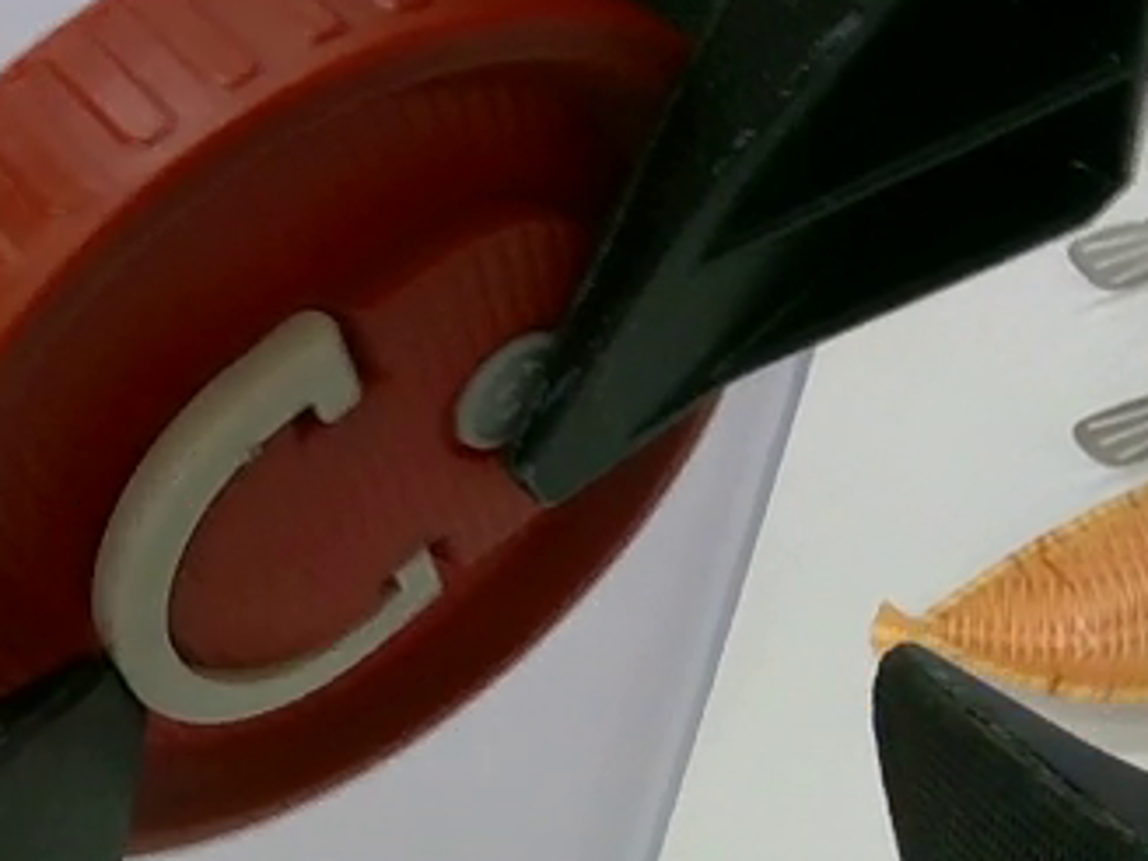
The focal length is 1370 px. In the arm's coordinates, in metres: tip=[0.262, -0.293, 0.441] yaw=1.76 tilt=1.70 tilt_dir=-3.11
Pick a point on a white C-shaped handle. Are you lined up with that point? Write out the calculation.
White C-shaped handle: pixel (299, 376)
Spot straight below the gripper: (498, 685)
Gap right in the picture ≈ 0.017 m, ignoring height (the point only appears left of the landing spot because of the viewpoint)
Gap up in the picture ≈ 0.004 m
Picture right, in the arm's axes = (cos(yaw), sin(yaw)) = (cos(1.76), sin(1.76)) = (-0.188, 0.982)
Picture up, in the arm's axes = (-sin(yaw), cos(yaw)) = (-0.982, -0.188)
Move = gap right × picture right + gap up × picture up = 0.017 × (-0.188, 0.982) + 0.004 × (-0.982, -0.188) = (-0.007, 0.016) m
Goal = tip + move = (0.262, -0.293) + (-0.007, 0.016) = (0.255, -0.277) m
Distance to move = √((-0.007)² + 0.016²) = 0.017 m
Lined up (within 0.02 m)? 0.017 < 0.02, so yes
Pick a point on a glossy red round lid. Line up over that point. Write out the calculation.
Glossy red round lid: pixel (306, 173)
Spot straight below the gripper: (498, 685)
Gap right in the picture ≈ 0.034 m, ignoring height (the point only appears left of the landing spot because of the viewpoint)
Gap up in the picture ≈ 0.006 m
Picture right, in the arm's axes = (cos(yaw), sin(yaw)) = (cos(1.76), sin(1.76)) = (-0.188, 0.982)
Picture up, in the arm's axes = (-sin(yaw), cos(yaw)) = (-0.982, -0.188)
Move = gap right × picture right + gap up × picture up = 0.034 × (-0.188, 0.982) + 0.006 × (-0.982, -0.188) = (-0.012, 0.032) m
Goal = tip + move = (0.262, -0.293) + (-0.012, 0.032) = (0.250, -0.261) m
Distance to move = √((-0.012)² + 0.032²) = 0.034 m
Lined up already (within 0.02 m)? 0.034 ≥ 0.02, so no
